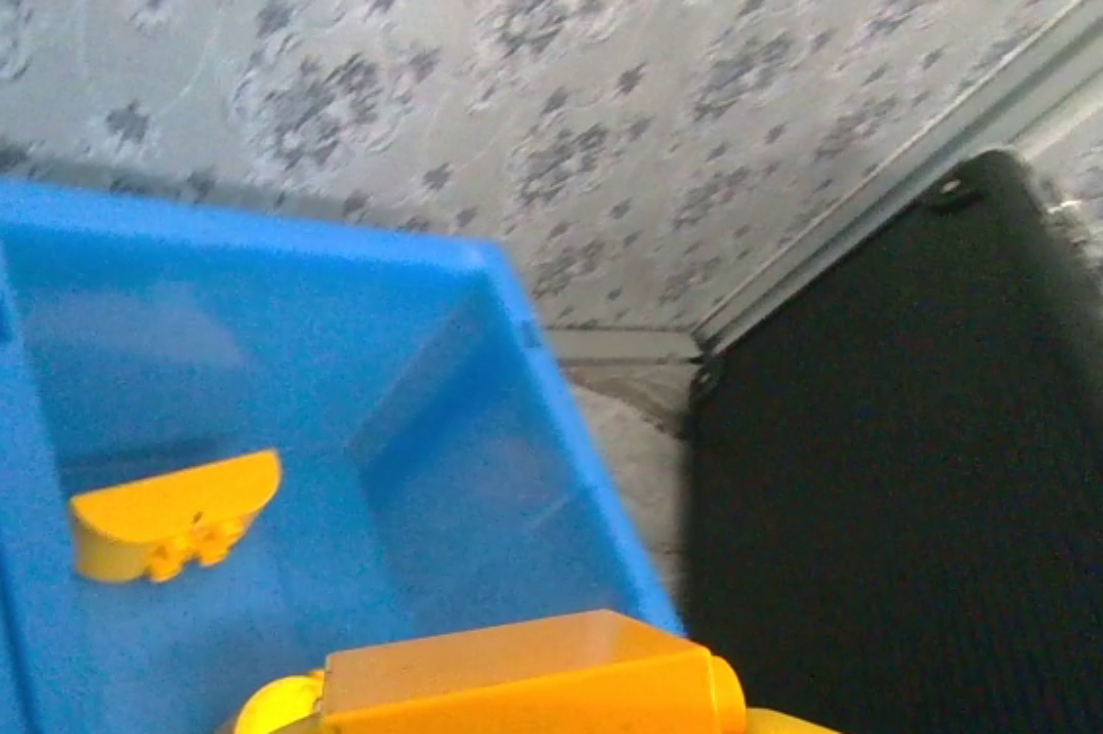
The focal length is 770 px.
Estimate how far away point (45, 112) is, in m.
0.217
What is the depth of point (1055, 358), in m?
0.261
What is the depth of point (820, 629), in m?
0.295
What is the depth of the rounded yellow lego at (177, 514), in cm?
24.3
